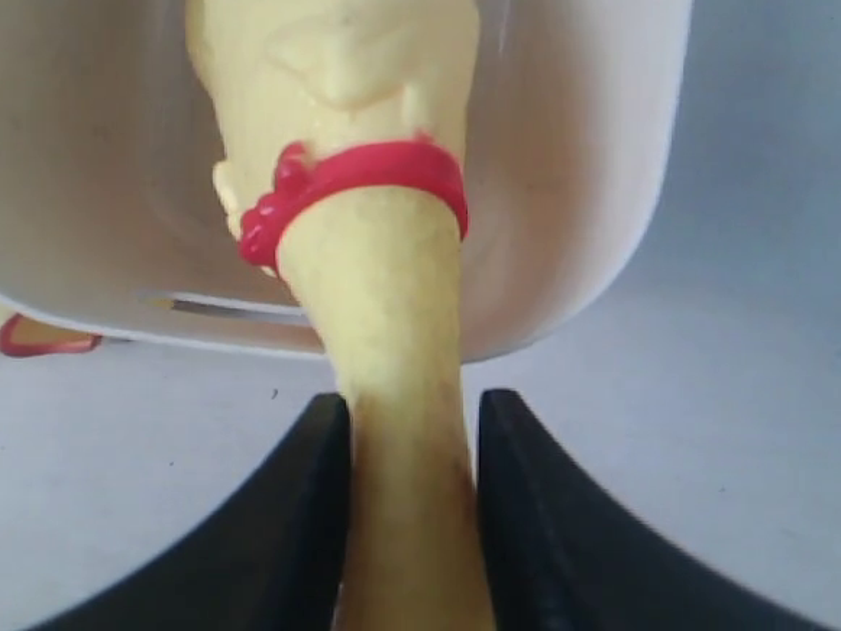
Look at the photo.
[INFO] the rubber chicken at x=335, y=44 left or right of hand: left
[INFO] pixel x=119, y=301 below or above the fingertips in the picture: above
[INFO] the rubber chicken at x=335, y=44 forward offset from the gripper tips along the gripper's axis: 3.4 cm
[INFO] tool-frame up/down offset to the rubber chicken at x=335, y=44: up 6.2 cm
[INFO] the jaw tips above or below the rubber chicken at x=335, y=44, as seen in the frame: below
